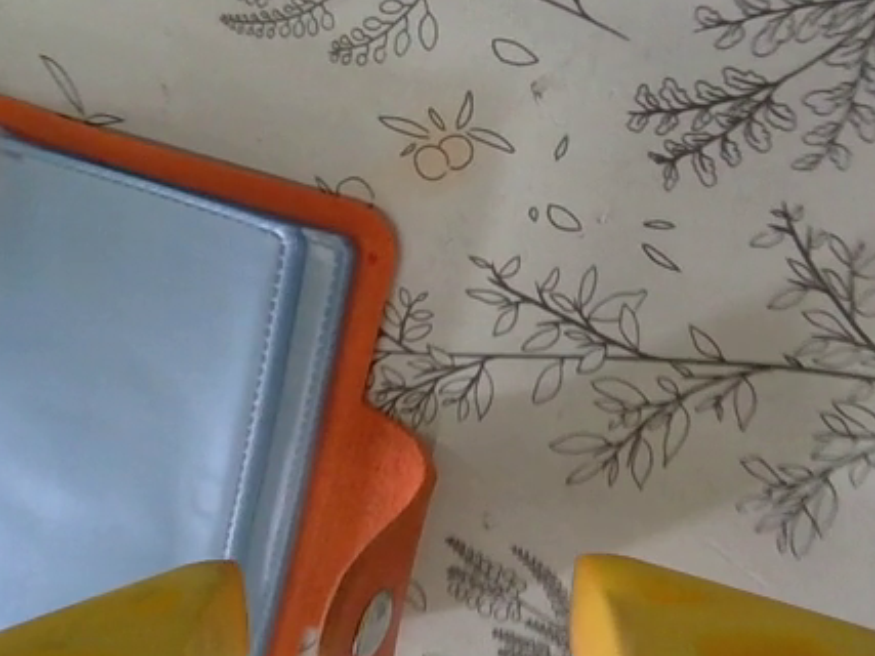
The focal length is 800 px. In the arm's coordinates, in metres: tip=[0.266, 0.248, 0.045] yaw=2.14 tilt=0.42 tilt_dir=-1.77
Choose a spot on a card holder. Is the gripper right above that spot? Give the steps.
Card holder: pixel (226, 304)
Going straight down, the gripper lands at: (470, 492)
Error right in the picture ≈ -0.036 m
Error up in the picture ≈ 0.030 m
Picture right, in the arm's axes = (cos(yaw), sin(yaw)) = (cos(2.14), sin(2.14)) = (-0.539, 0.842)
Picture up, in the arm's axes = (-sin(yaw), cos(yaw)) = (-0.842, -0.539)
Move = error right × picture right + error up × picture up = -0.036 × (-0.539, 0.842) + 0.030 × (-0.842, -0.539) = (-0.006, -0.046) m
Target = tip + move = (0.266, 0.248) + (-0.006, -0.046) = (0.260, 0.202) m
Distance to move = √((-0.006)² + (-0.046)²) = 0.046 m
Lined up (within 0.02 m)? 0.046 ≥ 0.02, so no
